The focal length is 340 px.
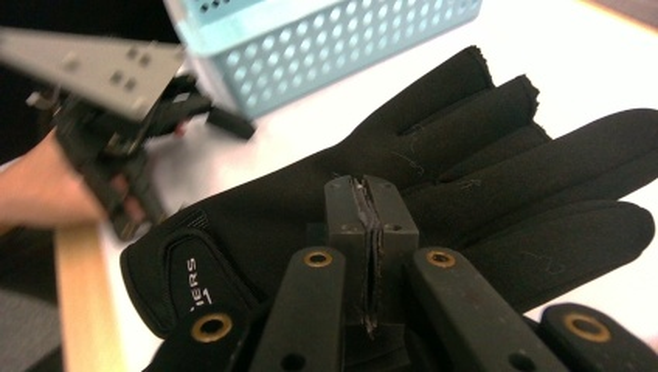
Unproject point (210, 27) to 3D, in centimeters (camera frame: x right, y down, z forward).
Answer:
(-14.3, -19.2, 40.6)

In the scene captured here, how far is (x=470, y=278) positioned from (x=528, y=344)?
18 mm

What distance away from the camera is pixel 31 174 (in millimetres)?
221

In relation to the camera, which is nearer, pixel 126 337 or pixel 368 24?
pixel 126 337

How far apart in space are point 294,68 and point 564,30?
0.266m

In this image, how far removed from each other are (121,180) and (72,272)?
4.02 inches

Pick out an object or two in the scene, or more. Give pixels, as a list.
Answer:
- black glove (466, 186)

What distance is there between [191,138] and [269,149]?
0.265ft

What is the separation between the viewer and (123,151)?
0.741ft

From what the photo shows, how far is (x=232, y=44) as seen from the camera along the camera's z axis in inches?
10.02

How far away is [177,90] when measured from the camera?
0.275m

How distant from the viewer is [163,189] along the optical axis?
11.55 inches

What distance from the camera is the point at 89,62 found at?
0.618 feet

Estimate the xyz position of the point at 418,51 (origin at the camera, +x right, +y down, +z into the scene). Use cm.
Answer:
(9.0, -13.5, 33.9)

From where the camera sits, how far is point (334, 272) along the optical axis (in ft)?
0.220

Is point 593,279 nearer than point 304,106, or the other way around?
point 593,279

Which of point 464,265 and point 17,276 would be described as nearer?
point 464,265

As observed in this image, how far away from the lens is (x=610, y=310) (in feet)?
0.651
